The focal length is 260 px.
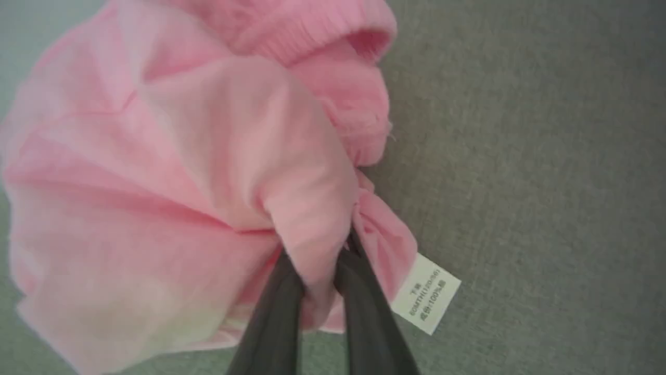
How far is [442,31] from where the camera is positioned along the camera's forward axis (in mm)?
162

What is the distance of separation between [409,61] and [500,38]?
5.8 centimetres

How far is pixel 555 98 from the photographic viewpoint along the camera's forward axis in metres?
0.140

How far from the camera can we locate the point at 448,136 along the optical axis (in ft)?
0.468

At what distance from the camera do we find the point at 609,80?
140mm

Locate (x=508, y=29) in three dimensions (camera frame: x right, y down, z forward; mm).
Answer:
(112, -95, 156)

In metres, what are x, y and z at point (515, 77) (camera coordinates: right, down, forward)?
(0.108, -0.060, 0.146)

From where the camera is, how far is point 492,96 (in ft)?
0.475

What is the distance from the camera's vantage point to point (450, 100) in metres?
0.147

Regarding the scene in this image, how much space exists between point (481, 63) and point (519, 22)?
4.3 centimetres

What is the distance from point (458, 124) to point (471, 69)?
0.123 feet

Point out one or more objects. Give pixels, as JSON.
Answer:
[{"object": "white label", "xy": [427, 294]}]

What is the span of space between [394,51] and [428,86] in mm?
33

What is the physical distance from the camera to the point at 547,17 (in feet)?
0.511

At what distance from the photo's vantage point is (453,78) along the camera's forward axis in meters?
0.150
